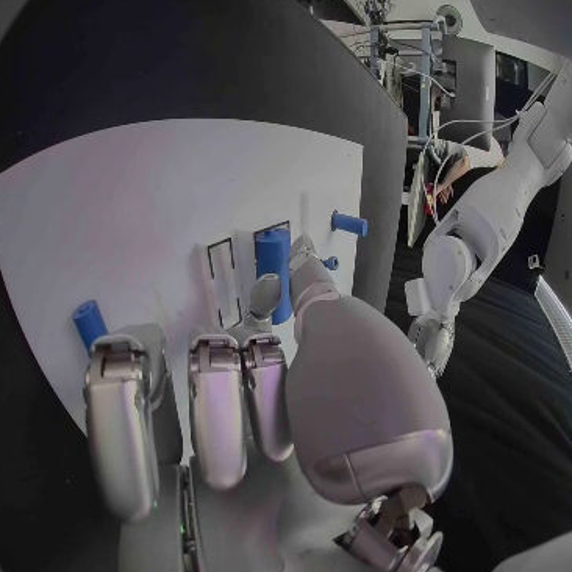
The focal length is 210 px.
Query: Is a blue peg visible?
Result: Yes
